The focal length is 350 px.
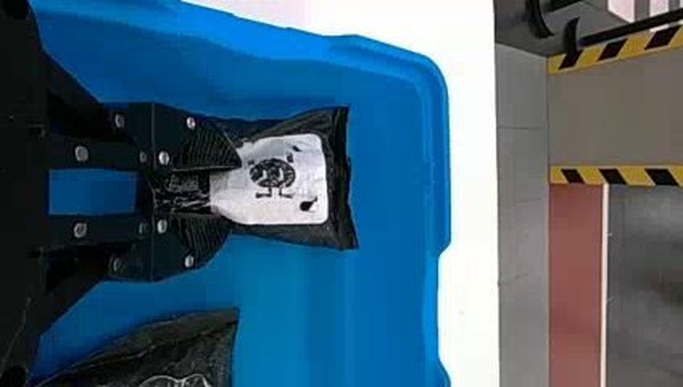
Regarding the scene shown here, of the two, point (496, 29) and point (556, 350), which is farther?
point (556, 350)

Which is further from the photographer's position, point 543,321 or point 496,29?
point 543,321

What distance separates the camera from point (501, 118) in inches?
65.55

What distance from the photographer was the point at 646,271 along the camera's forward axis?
293.8 cm

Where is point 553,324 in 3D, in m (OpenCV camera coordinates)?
(1.271, 0.799, 2.079)

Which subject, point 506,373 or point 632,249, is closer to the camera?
point 506,373

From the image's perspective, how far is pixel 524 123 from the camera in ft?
5.83

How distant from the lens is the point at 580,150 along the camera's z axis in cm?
189.7

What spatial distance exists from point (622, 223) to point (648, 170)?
1.18 m

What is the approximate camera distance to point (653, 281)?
9.947ft

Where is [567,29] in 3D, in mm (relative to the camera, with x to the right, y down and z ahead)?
(1295, -932, 1980)

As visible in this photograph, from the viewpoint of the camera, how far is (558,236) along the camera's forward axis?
206.5cm

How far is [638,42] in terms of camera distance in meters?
1.66

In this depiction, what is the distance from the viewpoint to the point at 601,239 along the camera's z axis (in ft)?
7.94

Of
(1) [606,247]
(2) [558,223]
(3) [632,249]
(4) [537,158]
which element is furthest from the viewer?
(3) [632,249]

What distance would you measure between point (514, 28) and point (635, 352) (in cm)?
289.8

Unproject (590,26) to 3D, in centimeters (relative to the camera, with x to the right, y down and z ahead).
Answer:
(152.5, -101.7, 211.8)

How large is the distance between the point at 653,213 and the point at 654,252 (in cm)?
35.8

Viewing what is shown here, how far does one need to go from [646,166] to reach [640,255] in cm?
166.4

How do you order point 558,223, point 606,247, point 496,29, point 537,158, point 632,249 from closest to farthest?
point 496,29 < point 537,158 < point 558,223 < point 606,247 < point 632,249

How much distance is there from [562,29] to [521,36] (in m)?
0.43

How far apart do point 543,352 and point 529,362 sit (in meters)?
0.15

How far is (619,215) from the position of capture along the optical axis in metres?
2.57
